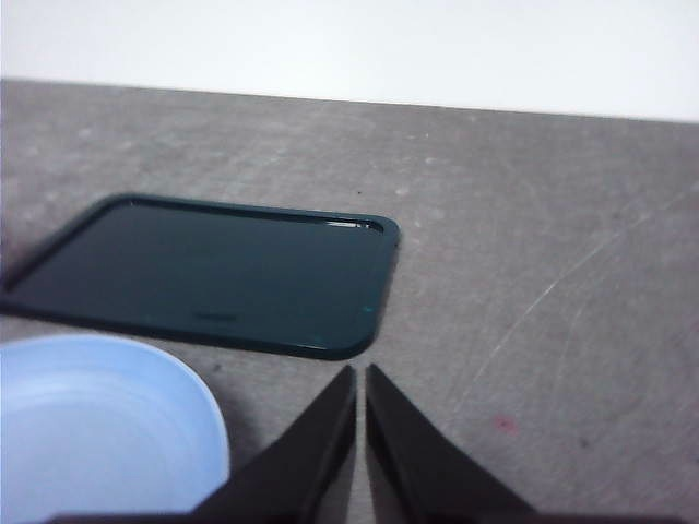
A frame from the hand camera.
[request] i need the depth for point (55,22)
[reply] about 77.2 centimetres
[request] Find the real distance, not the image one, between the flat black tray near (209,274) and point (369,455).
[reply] about 27.0 centimetres
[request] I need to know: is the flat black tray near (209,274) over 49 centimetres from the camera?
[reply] no
